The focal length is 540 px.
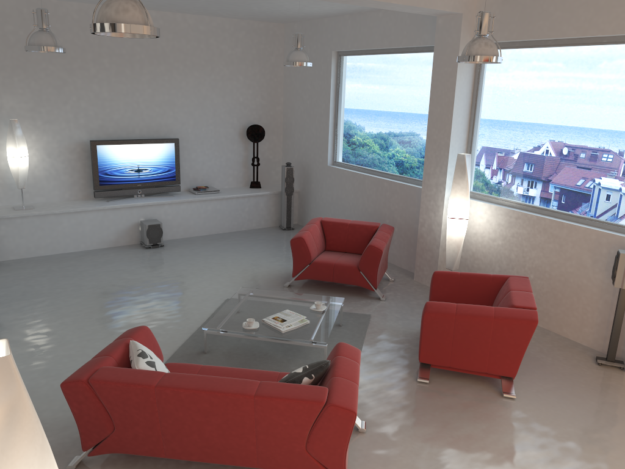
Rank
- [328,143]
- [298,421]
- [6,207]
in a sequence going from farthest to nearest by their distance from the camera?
[328,143] > [6,207] > [298,421]

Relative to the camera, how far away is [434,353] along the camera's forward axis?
4735 millimetres

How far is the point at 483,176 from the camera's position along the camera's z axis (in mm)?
6500

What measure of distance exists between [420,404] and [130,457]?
7.32ft

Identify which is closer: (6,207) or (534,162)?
(534,162)

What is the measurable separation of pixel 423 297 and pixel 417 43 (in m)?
3.25

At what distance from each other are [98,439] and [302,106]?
277 inches

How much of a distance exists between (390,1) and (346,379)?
3932mm

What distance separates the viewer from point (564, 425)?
417 centimetres

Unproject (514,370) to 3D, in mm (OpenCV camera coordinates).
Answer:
(1703, 1143, 4556)

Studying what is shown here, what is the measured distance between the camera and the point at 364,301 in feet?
21.2

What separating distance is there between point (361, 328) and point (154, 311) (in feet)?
7.49

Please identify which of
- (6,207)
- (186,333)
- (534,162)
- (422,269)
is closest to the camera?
(186,333)

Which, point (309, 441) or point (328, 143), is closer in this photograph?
point (309, 441)

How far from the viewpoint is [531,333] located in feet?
14.5

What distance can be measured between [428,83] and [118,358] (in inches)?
207

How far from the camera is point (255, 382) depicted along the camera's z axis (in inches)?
128

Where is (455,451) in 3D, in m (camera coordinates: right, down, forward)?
(1.01, 1.54, 3.83)

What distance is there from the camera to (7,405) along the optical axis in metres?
1.39

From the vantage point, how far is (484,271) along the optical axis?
649 centimetres

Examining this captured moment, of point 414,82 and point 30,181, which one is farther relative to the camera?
point 30,181

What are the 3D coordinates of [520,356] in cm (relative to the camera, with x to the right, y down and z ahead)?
(174, 102, 451)

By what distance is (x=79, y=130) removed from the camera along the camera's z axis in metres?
8.15
